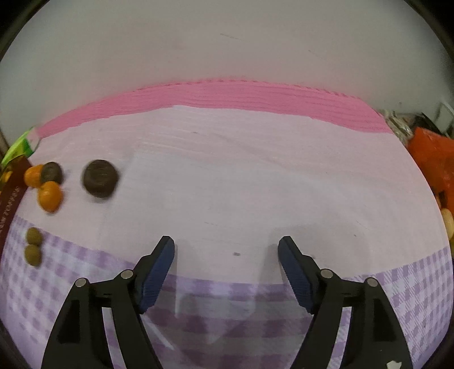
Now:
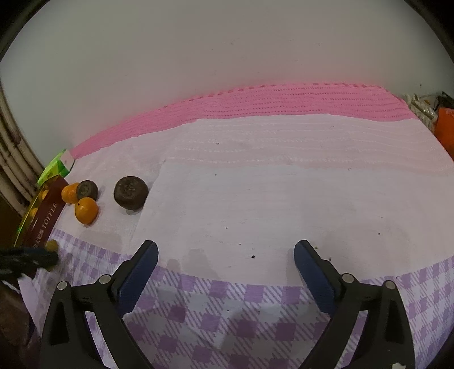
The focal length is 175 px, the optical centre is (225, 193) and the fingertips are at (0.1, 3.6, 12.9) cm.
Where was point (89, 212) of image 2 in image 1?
[53, 198]
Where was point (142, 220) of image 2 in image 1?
[113, 210]
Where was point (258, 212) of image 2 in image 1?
[240, 208]
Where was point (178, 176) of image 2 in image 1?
[154, 163]
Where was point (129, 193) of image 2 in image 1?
[99, 179]
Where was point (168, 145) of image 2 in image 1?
[142, 130]
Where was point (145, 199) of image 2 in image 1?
[115, 187]
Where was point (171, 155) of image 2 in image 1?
[146, 141]
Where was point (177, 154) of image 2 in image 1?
[153, 140]
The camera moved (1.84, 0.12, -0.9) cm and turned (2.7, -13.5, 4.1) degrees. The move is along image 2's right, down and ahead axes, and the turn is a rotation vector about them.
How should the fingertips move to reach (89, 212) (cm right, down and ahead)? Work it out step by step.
Match in image 1: (53, 198)
Lens distortion: too large to triangulate
Estimated depth ~ 18.3 cm
Right of the camera ~ -18.3 cm
Down from the camera ~ 2.6 cm
From the fingertips = (right, down, depth) - fingertips = (-18.3, 2.6, 18.3) - (0.1, 3.6, 12.9) = (-18.4, -1.0, 5.4) cm
Would closing now pinch that exact spot? no
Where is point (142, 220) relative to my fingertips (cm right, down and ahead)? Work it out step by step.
Match in image 1: (113, 210)
Lens distortion: too large to triangulate
Estimated depth ~ 15.1 cm
Right of the camera ~ -7.8 cm
Down from the camera ~ 2.6 cm
From the fingertips = (right, down, depth) - fingertips = (-7.8, 2.6, 15.1) - (0.1, 3.6, 12.9) = (-7.9, -1.0, 2.2) cm
Would closing now pinch that exact spot? no
